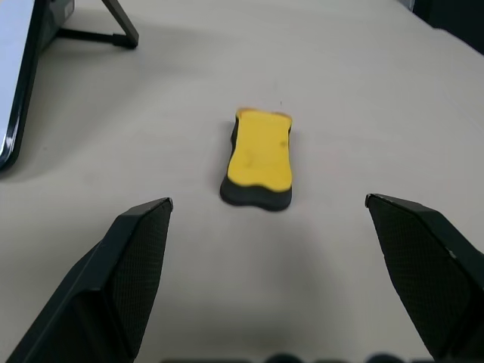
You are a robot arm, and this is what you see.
Operator: What's the range from the camera to the eraser @ (259, 157) (centimeters)?
Robot: 17.3 centimeters.
Operator: The eraser @ (259, 157) — how wide is it in reality (centimeters)?
Robot: 3.4 centimeters.
